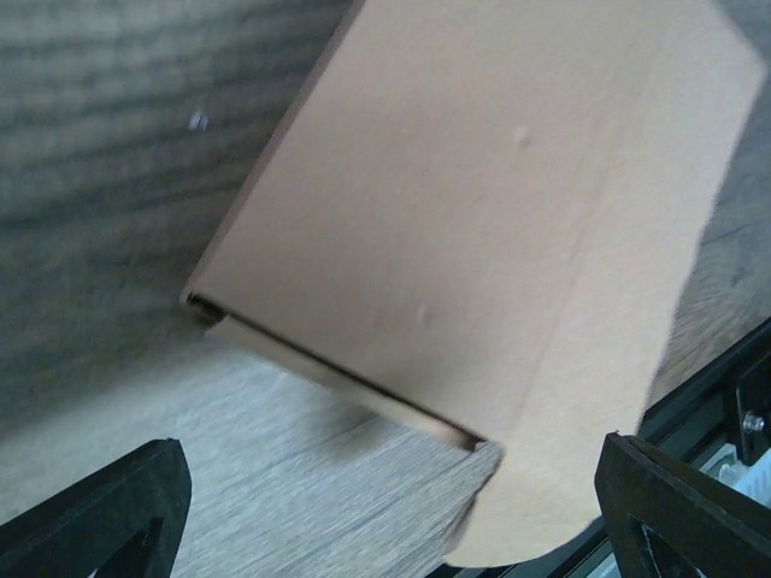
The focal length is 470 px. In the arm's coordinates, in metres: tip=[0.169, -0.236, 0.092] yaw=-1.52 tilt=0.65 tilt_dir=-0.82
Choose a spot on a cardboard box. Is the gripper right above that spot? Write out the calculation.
Cardboard box: pixel (455, 241)
Where the gripper would land: (275, 385)
Gap right in the image ≈ 0.032 m
Gap up in the image ≈ 0.047 m
Image right, in the arm's axes = (cos(yaw), sin(yaw)) = (cos(-1.52), sin(-1.52)) = (0.051, -0.999)
Image up, in the arm's axes = (-sin(yaw), cos(yaw)) = (0.999, 0.051)
Move = gap right × image right + gap up × image up = 0.032 × (0.051, -0.999) + 0.047 × (0.999, 0.051) = (0.049, -0.030) m
New position = tip + move = (0.169, -0.236) + (0.049, -0.030) = (0.218, -0.266) m
Distance to move = √(0.049² + (-0.030)²) = 0.057 m
Lined up (within 0.02 m)? 0.057 ≥ 0.02, so no
